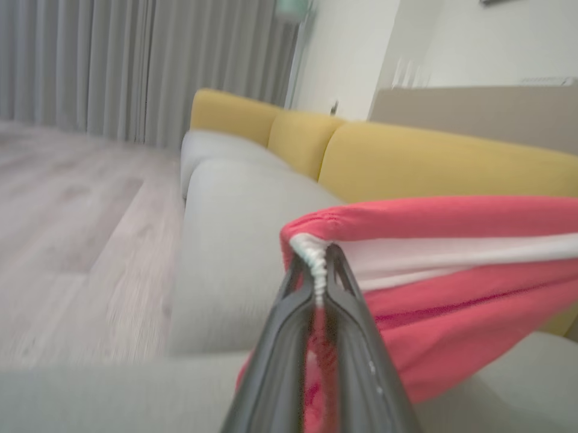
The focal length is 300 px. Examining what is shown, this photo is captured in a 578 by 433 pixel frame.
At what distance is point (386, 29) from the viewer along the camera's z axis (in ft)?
5.413

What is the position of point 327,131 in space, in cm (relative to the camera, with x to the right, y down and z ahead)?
(20.2, -44.6, 155.5)

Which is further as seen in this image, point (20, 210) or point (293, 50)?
point (293, 50)

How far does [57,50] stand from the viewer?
277.0 centimetres

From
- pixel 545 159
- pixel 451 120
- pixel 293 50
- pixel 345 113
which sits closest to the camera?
pixel 545 159

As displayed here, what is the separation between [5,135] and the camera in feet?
7.655

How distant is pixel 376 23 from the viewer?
69.87 inches

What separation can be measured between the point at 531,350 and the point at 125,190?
6.203ft

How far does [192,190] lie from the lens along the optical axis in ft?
3.511

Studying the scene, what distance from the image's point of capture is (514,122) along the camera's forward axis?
34.69 inches

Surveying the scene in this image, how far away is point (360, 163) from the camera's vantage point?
1186mm

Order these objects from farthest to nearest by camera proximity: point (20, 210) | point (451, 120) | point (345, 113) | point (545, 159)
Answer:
1. point (345, 113)
2. point (20, 210)
3. point (451, 120)
4. point (545, 159)

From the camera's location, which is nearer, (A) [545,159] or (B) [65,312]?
(A) [545,159]

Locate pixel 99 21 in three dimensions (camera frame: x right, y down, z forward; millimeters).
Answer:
(-1695, -1750, 2781)

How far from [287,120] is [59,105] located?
228.3 centimetres

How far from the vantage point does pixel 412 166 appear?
35.03 inches

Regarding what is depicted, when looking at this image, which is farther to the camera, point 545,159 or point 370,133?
point 370,133

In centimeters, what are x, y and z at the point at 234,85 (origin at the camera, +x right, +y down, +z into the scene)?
(-57.5, -140.0, 327.4)

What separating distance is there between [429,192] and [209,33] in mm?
3082

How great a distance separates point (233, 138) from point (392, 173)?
4.943ft

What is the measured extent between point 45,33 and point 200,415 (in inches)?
144.41

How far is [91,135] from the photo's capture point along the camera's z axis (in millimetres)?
3050

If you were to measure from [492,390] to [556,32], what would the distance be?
139.5cm
